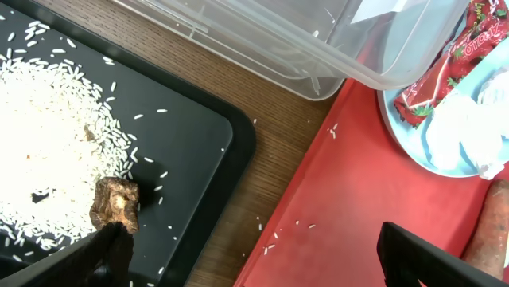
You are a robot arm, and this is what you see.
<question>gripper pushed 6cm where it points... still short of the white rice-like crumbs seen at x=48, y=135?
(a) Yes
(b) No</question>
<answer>a</answer>
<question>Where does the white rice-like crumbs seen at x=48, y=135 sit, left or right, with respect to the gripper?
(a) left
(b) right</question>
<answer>a</answer>
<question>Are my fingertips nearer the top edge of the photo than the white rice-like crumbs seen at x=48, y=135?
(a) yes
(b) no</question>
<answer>b</answer>
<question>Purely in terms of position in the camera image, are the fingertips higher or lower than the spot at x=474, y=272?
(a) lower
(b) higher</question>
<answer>b</answer>
